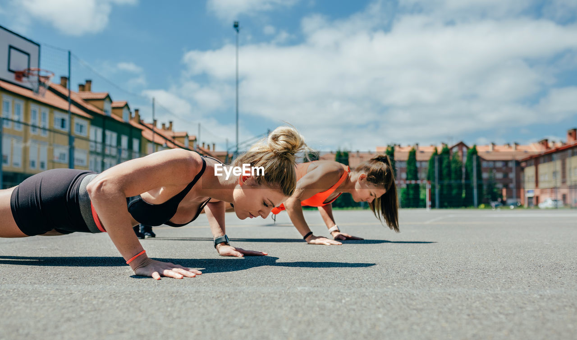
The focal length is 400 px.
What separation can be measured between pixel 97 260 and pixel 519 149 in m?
90.4

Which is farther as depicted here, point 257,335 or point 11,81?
point 11,81

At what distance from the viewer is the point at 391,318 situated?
4.25ft

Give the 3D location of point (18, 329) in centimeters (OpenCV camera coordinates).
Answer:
(-81, 48, 120)

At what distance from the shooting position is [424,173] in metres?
29.8

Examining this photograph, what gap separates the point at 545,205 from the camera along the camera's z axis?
1150 inches

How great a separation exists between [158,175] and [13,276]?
3.14 ft

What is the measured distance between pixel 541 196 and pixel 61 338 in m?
36.3

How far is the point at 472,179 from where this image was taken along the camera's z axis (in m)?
26.9

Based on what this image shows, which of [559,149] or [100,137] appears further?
[559,149]

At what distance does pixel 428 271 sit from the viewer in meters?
2.25

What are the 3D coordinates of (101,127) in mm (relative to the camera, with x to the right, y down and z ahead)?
(-14139, -3189, 30281)

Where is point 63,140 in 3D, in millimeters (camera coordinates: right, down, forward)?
(-5882, -783, 10453)

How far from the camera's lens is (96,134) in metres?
29.7

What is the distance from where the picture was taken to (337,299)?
1554 mm

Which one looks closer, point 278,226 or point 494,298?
point 494,298

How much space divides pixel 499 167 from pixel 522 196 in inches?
343

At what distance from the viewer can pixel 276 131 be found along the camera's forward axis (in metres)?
2.59

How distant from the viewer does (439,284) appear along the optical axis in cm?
186

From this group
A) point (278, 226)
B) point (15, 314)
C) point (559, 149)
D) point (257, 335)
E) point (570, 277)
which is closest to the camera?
point (257, 335)

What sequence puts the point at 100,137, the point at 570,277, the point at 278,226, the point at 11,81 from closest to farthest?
the point at 570,277
the point at 278,226
the point at 11,81
the point at 100,137

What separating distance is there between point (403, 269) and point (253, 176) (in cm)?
102

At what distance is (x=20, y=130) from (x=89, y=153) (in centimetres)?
233
